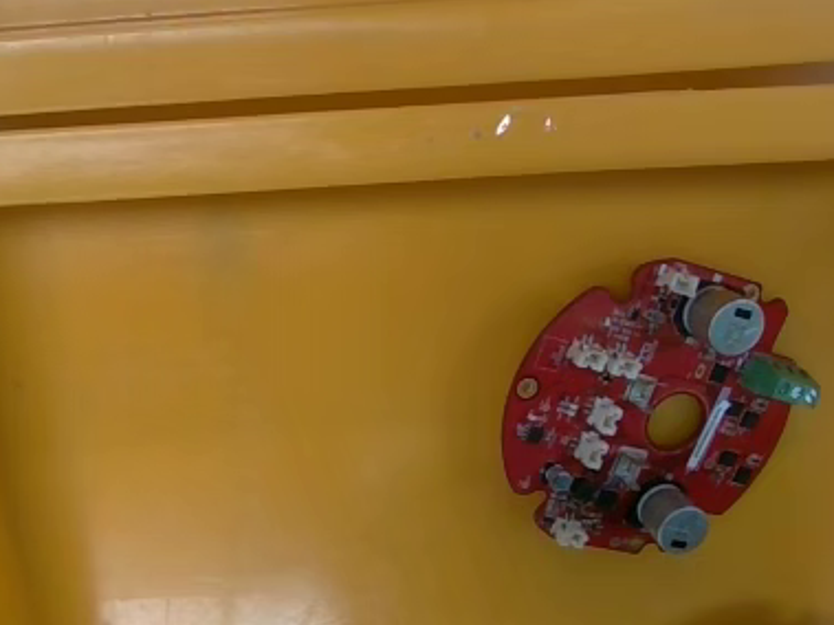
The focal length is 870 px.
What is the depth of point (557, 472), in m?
0.256
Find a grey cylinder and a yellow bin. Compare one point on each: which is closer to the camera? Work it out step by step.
Grey cylinder: pixel (725, 322), depth ≈ 22.8 cm
Yellow bin: pixel (119, 428), depth ≈ 26.5 cm
Comparison: 22.8 < 26.5
Closer: grey cylinder
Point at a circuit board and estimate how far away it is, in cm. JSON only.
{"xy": [582, 410], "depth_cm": 24.9}
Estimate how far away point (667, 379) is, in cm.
24.9
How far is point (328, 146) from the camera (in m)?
0.176
